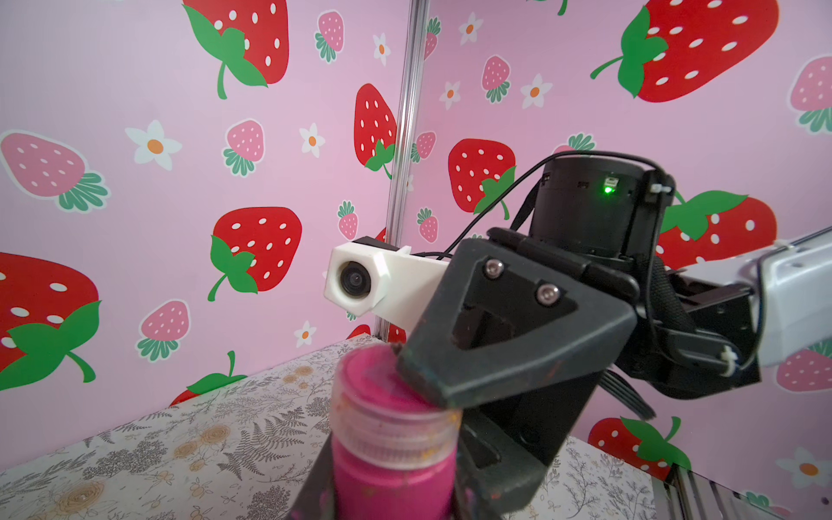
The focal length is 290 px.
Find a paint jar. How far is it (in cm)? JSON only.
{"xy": [394, 436], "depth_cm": 6.4}
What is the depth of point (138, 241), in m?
0.449
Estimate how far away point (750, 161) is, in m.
0.440
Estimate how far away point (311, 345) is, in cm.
77.0
